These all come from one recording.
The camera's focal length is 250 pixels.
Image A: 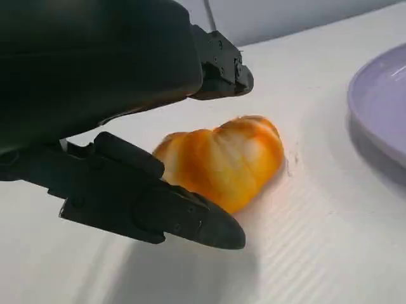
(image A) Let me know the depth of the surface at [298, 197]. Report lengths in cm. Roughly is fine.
About 18 cm.
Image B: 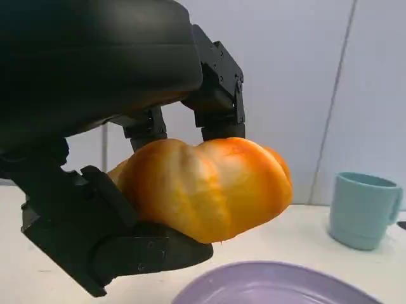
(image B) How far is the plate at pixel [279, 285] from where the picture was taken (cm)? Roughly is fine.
24 cm or so.
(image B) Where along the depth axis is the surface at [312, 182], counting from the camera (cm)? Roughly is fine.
48 cm.
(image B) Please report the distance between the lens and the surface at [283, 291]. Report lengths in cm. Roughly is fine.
Depth: 23 cm.
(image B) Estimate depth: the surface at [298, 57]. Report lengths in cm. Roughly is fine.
About 41 cm.
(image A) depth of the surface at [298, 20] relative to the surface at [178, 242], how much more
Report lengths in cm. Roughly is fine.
by 25 cm
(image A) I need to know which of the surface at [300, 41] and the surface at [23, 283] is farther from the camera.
The surface at [300, 41] lies farther out.
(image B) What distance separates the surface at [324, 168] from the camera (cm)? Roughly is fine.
47 cm, roughly.
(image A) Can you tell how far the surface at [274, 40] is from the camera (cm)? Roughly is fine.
About 45 cm from the camera.
